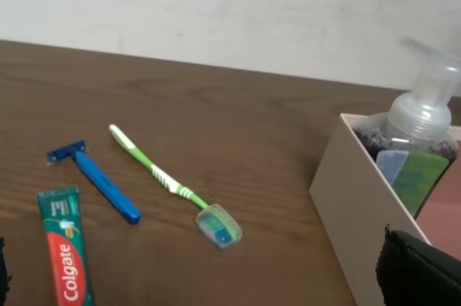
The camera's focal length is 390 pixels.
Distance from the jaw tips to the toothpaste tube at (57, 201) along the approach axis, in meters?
0.184 m
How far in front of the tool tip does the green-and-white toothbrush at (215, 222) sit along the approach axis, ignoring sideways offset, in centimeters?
17.9 cm
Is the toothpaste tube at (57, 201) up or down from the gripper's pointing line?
down
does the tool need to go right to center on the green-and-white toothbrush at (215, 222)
yes
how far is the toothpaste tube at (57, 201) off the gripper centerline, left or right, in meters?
0.104 m to the left
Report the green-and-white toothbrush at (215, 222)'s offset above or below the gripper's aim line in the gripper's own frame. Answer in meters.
0.146 m down
